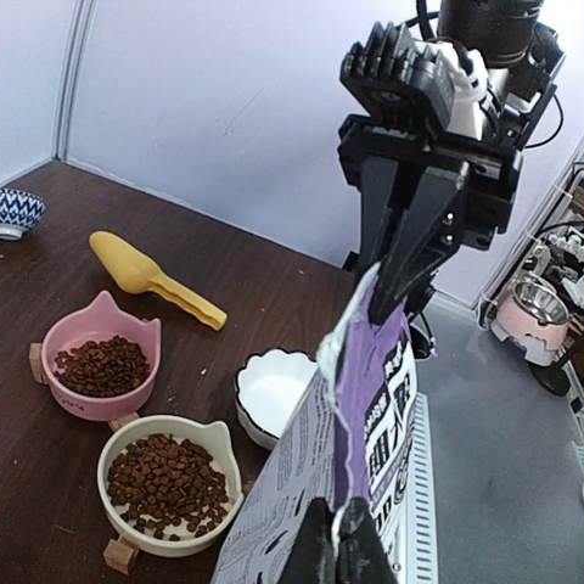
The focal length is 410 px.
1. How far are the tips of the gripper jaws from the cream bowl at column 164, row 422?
Approx. 0.308 metres
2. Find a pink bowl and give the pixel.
column 97, row 408
